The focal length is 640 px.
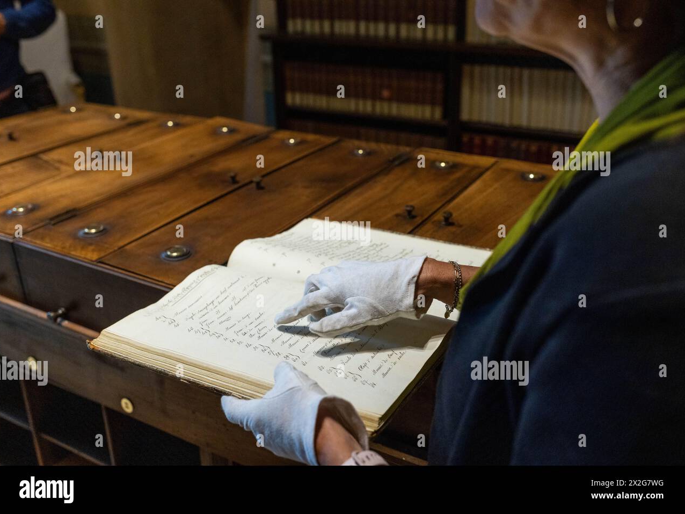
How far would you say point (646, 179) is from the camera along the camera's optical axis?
459mm

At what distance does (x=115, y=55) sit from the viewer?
337 centimetres

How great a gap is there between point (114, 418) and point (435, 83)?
245cm

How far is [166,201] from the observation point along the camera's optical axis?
153 cm

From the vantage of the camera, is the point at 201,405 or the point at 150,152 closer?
the point at 201,405

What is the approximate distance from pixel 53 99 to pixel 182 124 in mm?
702

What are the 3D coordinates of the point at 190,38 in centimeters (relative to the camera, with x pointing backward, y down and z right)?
(-351, -120, -84)

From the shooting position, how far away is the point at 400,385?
80 centimetres

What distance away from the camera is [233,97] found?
12.7 ft

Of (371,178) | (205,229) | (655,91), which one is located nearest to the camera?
(655,91)

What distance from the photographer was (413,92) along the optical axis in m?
3.38

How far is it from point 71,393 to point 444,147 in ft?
7.71

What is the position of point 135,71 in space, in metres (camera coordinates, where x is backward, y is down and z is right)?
(-3.38, -0.98, -1.10)

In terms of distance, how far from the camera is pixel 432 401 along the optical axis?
1.08m

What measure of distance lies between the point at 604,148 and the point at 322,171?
1.26m

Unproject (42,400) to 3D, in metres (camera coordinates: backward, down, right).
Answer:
(-1.60, 0.36, -0.75)

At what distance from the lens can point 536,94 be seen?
10.1 feet

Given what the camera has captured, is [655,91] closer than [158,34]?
Yes

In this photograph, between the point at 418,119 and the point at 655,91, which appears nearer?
the point at 655,91

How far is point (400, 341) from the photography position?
908 mm

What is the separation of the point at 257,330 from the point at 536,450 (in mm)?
494

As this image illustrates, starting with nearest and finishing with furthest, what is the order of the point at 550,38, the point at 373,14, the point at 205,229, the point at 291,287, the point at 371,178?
the point at 550,38, the point at 291,287, the point at 205,229, the point at 371,178, the point at 373,14

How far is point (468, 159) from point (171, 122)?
1.07m
